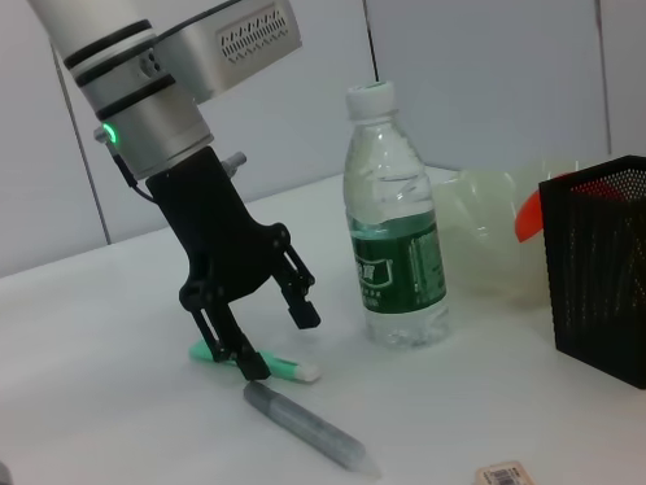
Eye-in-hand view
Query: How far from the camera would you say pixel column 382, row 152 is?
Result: Roughly 51.2 centimeters.
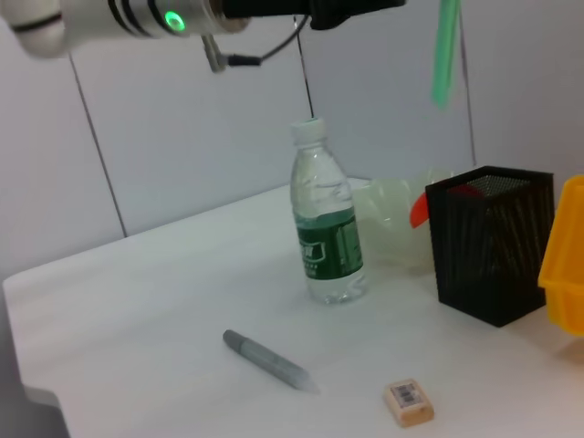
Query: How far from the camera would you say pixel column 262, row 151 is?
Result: Roughly 104.4 centimeters.
